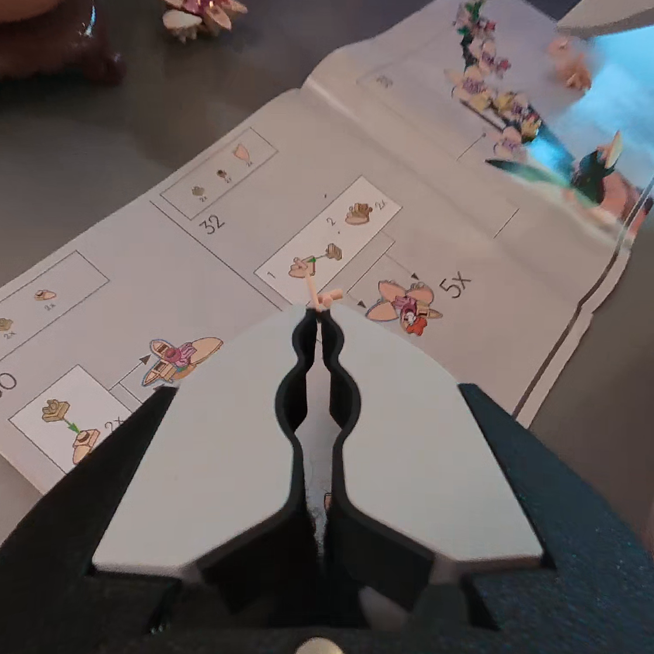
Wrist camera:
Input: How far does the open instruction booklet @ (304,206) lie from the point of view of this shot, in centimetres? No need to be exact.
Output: Around 21 cm
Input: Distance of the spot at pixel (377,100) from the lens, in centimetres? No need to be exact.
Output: Around 24 cm
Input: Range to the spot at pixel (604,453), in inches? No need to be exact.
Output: Around 7 in
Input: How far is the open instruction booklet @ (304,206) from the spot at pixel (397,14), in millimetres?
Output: Around 162 mm
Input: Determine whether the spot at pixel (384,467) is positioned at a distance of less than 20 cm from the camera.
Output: Yes
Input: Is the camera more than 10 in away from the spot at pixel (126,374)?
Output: No
